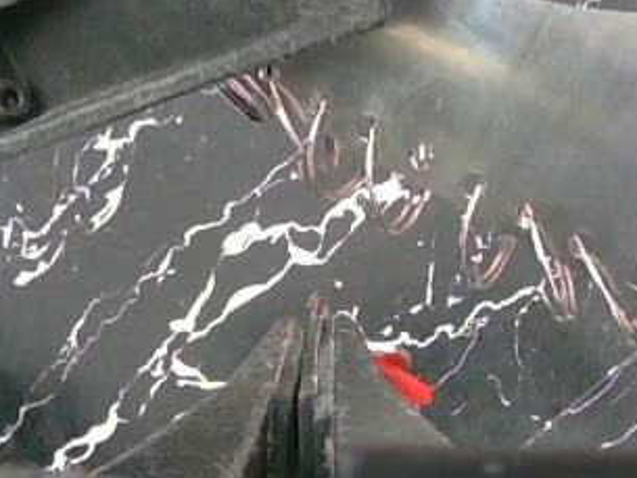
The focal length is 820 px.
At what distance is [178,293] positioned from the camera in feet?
1.27

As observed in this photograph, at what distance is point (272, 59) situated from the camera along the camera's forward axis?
0.397 feet

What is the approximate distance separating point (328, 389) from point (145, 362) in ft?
0.96

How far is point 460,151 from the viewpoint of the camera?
129mm

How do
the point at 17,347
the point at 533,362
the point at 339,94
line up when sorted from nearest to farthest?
the point at 339,94 → the point at 533,362 → the point at 17,347

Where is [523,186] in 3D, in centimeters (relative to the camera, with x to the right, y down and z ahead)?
(3.2, -0.8, 12.6)

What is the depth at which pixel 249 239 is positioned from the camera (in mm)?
381

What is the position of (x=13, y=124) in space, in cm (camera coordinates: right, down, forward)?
(-5.4, -2.0, 14.7)

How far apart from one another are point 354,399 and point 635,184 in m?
0.05

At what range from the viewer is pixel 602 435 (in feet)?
0.92

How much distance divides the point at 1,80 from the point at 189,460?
92 millimetres

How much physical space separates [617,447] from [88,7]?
229 mm

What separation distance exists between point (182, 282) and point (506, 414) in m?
0.17

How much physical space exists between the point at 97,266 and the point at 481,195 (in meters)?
0.32

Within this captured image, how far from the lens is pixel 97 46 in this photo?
0.447ft

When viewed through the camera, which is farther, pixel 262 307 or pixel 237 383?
pixel 262 307

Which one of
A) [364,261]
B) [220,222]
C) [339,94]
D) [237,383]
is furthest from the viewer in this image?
[220,222]

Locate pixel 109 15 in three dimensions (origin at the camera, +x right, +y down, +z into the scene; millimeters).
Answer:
(-33, -36, 132)

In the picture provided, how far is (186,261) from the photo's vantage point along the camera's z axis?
1.289ft

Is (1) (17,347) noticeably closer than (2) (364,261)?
No

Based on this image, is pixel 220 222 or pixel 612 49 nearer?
pixel 612 49

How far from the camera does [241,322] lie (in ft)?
1.20

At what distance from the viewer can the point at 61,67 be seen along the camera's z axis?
14.2cm
